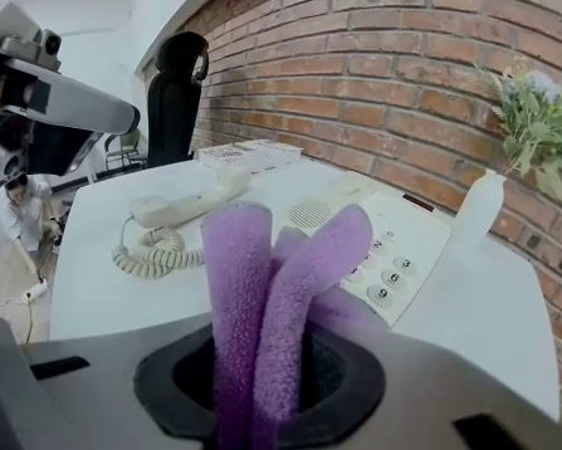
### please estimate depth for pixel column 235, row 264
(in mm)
Approx. 81 mm

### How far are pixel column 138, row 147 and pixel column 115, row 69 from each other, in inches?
Approx. 46.9 in

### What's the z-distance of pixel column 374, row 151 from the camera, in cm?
Approx. 42.4 cm

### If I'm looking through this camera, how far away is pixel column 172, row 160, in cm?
Approx. 64.3 cm

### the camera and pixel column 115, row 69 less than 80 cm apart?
No

